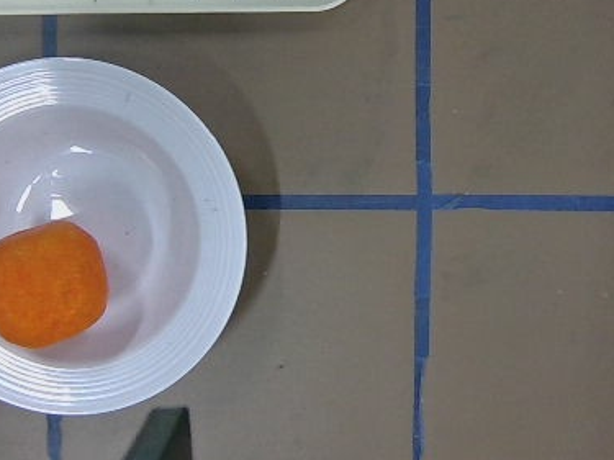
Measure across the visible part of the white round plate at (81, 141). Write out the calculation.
Real size ≈ 22.3 cm
Edges: (67, 59), (67, 413)
Apparent size = 413 − 59 = 354 px
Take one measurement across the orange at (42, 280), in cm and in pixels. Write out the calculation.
Real size ≈ 6.7 cm
Edges: (26, 231), (62, 339)
Apparent size = √((62 − 26)² + (339 − 231)²) = 114 px
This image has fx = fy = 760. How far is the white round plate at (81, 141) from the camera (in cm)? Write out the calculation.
Distance = focal length × real size / apparent size = 760 × 22.3 / 354 = 47.9 cm
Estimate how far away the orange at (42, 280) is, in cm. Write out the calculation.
Distance = focal length × real size / apparent size = 760 × 6.7 / 114 = 44.7 cm
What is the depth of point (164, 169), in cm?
48.6
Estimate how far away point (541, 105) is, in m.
0.496
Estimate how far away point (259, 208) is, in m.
0.503
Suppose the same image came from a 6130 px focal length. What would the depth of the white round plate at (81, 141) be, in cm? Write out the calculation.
Distance = focal length × real size / apparent size = 6130 × 22.3 / 354 = 386.2 cm
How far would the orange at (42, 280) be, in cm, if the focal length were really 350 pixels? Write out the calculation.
Distance = focal length × real size / apparent size = 350 × 6.7 / 114 = 20.6 cm
